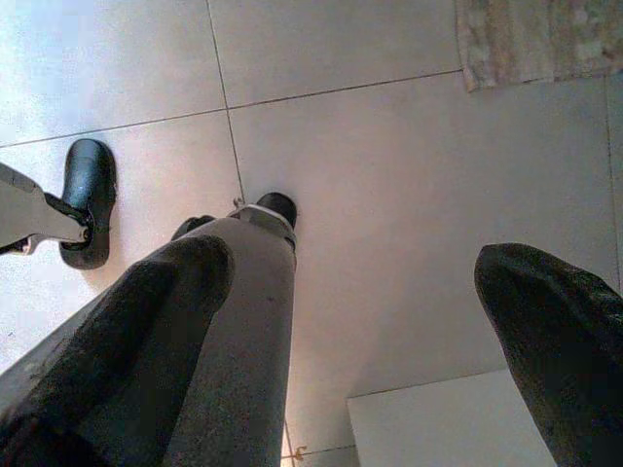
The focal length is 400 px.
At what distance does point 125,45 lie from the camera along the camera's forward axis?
1.834 ft

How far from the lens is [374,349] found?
2.078ft

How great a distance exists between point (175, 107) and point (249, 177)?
147 mm

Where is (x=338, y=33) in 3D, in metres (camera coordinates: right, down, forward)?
(0.038, -0.282, 0.567)

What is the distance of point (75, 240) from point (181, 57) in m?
0.30

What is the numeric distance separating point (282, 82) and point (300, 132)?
7.7 cm

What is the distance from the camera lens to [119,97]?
0.57 metres

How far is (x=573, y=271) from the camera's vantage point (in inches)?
2.93

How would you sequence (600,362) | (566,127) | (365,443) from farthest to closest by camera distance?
(566,127), (365,443), (600,362)

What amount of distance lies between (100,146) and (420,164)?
0.48 m

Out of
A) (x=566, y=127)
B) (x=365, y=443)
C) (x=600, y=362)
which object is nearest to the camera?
(x=600, y=362)

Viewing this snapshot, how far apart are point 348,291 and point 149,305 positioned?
0.57 meters

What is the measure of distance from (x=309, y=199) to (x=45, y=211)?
33.9 centimetres

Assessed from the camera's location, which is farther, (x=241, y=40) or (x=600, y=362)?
(x=241, y=40)

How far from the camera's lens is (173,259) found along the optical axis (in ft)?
0.26

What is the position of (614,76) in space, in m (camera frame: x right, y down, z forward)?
(0.464, -0.233, 0.600)

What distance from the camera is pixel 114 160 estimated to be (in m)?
0.58

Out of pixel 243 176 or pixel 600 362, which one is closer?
pixel 600 362

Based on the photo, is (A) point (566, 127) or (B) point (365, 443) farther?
(A) point (566, 127)

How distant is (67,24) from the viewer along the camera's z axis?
21.80 inches

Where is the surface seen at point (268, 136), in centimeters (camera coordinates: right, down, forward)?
(-6.5, -13.6, 58.3)

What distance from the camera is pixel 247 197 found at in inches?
23.41

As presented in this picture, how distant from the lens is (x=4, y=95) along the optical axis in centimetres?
56.4
